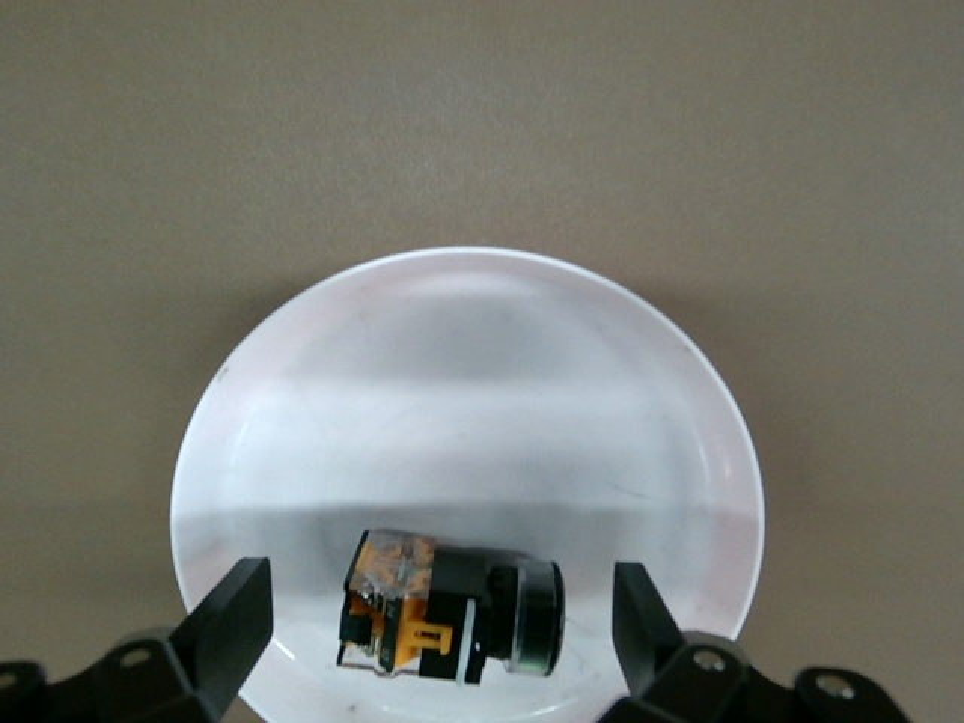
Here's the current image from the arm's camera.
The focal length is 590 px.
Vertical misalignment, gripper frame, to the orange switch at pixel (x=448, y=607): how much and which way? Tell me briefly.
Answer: You need 1.2 cm down.
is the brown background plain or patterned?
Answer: plain, no pattern
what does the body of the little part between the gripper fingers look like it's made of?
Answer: mostly plastic
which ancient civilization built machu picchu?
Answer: the inca
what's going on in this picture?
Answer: a black and orange push-button switch is lying in a round white dish on a brown surface, with two dark gripper fingers reaching in from the bottom.
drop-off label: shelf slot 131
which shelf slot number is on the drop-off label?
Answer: it's shelf slot 131.
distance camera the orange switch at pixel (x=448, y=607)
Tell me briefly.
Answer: 16.9 cm.
